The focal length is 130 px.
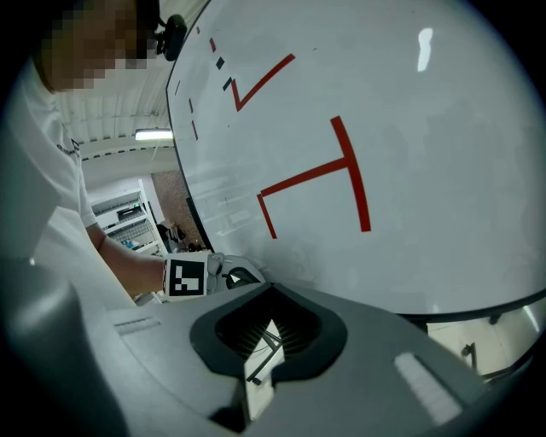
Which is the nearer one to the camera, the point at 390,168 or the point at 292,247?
the point at 390,168

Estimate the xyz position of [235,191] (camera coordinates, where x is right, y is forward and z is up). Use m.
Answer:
(-0.075, 0.246, 0.053)

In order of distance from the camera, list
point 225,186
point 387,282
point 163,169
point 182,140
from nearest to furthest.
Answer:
point 387,282
point 225,186
point 182,140
point 163,169

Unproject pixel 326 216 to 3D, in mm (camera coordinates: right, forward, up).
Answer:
(63, 149, 3)

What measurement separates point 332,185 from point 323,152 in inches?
1.46

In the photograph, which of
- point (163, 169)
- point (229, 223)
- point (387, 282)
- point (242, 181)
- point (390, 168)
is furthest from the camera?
point (163, 169)

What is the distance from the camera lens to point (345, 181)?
0.398ft

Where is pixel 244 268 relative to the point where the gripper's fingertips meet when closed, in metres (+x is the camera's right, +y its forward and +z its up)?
(-0.053, 0.140, -0.048)

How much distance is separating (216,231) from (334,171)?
0.37m

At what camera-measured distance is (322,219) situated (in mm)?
155

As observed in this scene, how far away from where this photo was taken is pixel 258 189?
0.20 meters

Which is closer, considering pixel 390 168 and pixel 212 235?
pixel 390 168

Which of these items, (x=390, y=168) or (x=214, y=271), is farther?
(x=214, y=271)

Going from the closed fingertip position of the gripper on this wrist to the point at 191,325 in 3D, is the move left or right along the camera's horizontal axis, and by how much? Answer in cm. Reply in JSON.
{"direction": "left", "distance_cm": 2.9}

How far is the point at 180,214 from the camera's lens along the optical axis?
4121mm

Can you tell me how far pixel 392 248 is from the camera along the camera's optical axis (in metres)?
0.11

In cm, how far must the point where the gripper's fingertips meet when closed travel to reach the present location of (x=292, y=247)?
10.4

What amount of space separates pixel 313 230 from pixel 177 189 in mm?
5097

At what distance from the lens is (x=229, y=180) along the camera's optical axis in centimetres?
24.6

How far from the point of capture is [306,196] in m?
0.16

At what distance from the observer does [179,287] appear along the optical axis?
145 mm

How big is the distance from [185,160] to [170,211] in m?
5.51

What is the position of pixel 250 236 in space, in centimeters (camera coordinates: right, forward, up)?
(-5.0, 26.9, -3.9)

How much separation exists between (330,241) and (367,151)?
0.11 m

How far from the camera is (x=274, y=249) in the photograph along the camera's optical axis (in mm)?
235

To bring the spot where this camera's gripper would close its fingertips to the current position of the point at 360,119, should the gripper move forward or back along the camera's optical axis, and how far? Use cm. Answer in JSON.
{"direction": "back", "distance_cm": 1.8}
